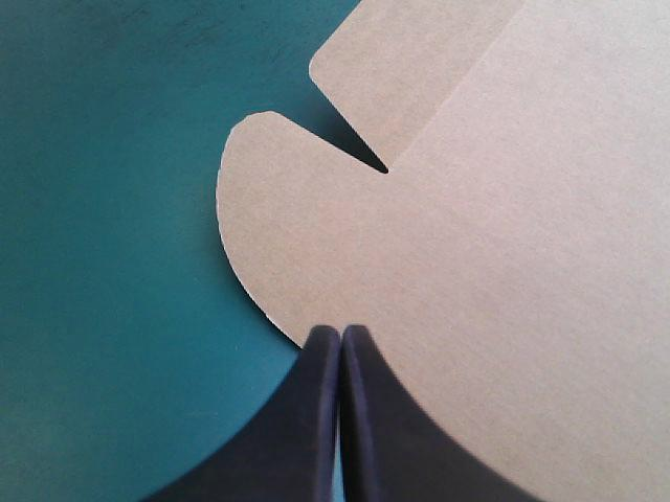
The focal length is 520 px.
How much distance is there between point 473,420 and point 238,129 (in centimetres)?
22.9

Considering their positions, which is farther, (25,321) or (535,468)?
(25,321)

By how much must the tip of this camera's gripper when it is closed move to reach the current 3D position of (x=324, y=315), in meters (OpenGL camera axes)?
(-0.006, -0.013, -0.143)

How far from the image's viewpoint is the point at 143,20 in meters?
0.437

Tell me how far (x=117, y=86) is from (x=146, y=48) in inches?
1.86

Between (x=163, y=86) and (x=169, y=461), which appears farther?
(x=163, y=86)

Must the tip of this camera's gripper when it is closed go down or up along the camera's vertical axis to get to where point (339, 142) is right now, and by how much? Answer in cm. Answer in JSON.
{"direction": "up", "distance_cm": 8.9}

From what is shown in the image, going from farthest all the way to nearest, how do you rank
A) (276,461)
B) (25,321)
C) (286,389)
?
1. (25,321)
2. (286,389)
3. (276,461)

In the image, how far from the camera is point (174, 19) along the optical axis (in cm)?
43.8

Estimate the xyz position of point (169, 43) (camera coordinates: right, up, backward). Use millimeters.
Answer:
(-132, 147, -418)

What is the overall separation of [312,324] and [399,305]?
0.046m

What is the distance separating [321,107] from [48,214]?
190 millimetres

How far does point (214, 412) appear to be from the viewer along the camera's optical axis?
242mm

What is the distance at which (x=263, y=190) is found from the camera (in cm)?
31.5

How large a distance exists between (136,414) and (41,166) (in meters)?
0.190

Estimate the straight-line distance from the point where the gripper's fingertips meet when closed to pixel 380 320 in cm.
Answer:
14.3

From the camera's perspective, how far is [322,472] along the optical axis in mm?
65

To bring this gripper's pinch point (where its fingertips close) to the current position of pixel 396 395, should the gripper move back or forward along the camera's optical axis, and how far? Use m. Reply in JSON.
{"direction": "back", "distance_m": 0.035}

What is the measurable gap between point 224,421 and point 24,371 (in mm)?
104

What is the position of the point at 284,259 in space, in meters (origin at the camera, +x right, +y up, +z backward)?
(-0.027, -0.018, -0.287)

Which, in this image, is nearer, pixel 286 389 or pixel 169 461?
pixel 286 389

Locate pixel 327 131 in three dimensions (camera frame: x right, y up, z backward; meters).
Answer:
(-0.005, 0.066, -0.354)

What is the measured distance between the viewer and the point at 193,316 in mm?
272

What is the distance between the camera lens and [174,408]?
0.243m

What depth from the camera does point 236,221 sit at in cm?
30.3

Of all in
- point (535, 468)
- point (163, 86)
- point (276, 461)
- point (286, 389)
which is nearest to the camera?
point (276, 461)

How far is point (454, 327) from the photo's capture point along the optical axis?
0.853 ft
